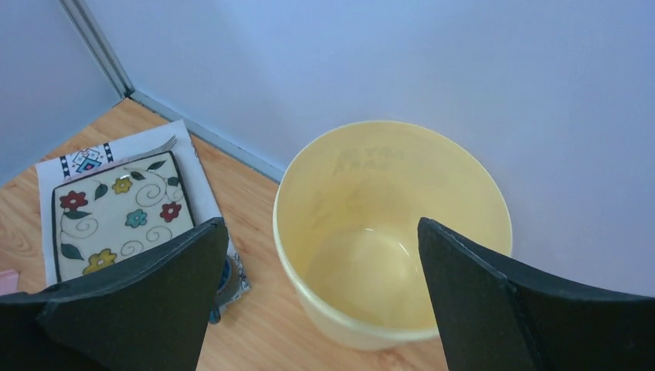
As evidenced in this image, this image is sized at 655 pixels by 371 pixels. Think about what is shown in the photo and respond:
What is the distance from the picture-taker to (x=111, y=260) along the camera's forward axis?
1.716ft

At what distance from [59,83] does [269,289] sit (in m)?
0.589

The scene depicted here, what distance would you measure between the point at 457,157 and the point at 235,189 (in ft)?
1.316

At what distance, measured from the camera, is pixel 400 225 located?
21.00 inches

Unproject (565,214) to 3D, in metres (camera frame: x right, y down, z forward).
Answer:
(0.262, 0.034, 0.356)

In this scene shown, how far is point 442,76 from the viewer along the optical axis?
1.050ft

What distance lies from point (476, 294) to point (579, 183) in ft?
1.023

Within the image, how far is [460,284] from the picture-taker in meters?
0.102

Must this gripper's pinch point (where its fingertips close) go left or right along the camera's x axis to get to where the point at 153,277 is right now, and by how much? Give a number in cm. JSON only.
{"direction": "left", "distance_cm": 3.8}

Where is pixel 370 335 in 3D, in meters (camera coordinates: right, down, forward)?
(0.039, 0.127, 0.276)

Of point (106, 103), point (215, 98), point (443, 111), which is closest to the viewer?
point (443, 111)

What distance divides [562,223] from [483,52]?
22.0 centimetres

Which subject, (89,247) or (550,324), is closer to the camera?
(550,324)

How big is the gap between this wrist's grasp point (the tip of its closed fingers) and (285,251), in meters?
0.185

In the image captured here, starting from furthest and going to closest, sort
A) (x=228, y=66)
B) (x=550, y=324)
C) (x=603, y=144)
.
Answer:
1. (x=228, y=66)
2. (x=603, y=144)
3. (x=550, y=324)

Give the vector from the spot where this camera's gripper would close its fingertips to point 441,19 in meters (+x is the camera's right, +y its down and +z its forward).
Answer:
(0.107, -0.159, 0.135)

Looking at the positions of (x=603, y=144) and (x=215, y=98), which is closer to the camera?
(x=603, y=144)

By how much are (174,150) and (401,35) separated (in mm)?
501

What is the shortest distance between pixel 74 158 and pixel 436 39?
2.234 feet

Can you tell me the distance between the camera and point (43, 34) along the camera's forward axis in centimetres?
59.5

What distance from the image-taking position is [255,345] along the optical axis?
0.476 m

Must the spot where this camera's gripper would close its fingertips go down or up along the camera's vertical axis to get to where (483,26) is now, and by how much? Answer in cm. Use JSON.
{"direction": "up", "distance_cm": 14.7}

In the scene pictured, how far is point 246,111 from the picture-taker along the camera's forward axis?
564mm

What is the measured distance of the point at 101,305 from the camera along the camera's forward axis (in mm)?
65

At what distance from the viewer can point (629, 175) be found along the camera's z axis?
0.290m

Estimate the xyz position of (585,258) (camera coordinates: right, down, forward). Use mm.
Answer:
(306, 88, 384)
